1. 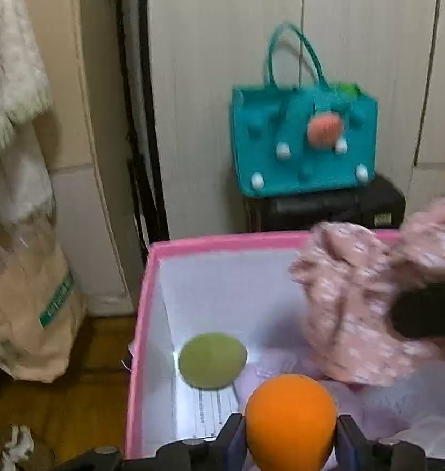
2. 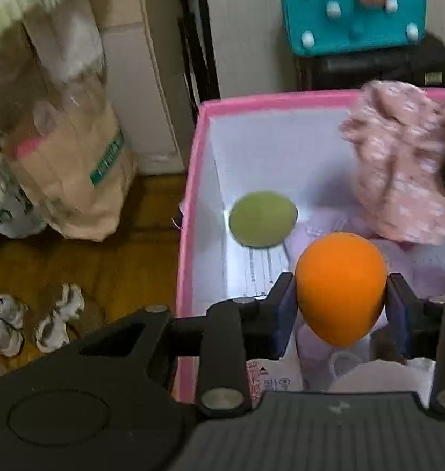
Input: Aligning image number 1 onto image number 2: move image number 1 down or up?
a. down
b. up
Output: b.
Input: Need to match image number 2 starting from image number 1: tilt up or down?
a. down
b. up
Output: a.
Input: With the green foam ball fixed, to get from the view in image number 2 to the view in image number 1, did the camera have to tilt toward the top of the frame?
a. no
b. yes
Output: b.
